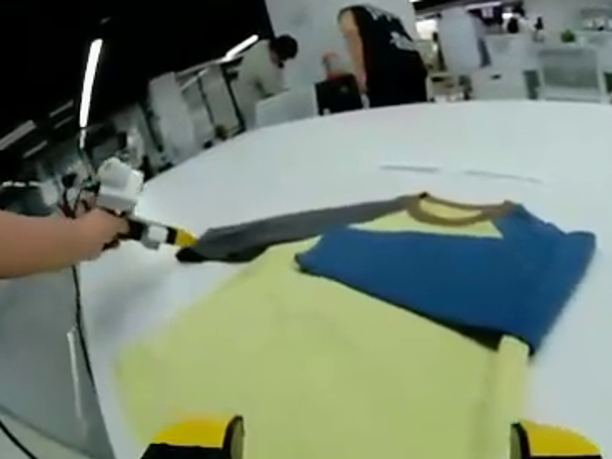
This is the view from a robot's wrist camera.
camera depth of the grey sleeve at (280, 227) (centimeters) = 51.1
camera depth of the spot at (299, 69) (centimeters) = 344.5
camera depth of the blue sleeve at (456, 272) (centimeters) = 28.8
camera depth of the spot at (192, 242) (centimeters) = 56.6
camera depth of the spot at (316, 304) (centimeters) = 32.0
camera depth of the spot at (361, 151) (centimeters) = 78.4
